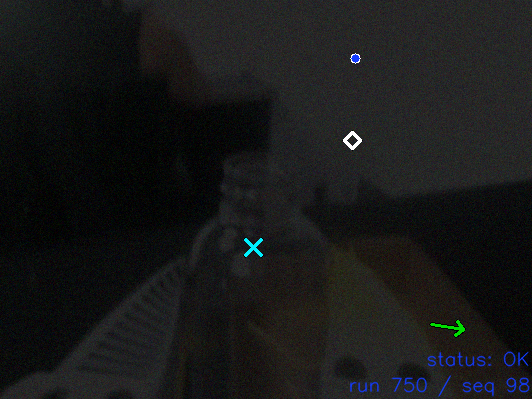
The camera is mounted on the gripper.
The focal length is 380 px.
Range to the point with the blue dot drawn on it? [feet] Roughly 4.6 ft
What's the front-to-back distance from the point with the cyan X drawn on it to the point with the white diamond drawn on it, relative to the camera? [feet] Roughly 4.6 ft
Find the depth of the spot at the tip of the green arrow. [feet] Roughly 1.0 ft
